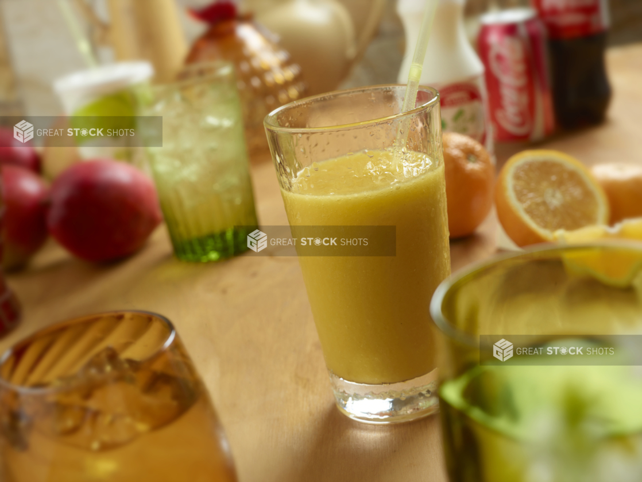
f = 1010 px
The physical width of the red apple located at 102,209 comes out to 7.8 centimetres.
The whole orange located at 466,182 and the red apple located at 102,209 sit about 28.3 centimetres from each other.
Between the whole orange located at 466,182 and the coca-cola can, the more distant from the lens is the coca-cola can.
From the camera's viewpoint, the closer of the red apple located at 102,209 and the tall glass of orange juice is the tall glass of orange juice.
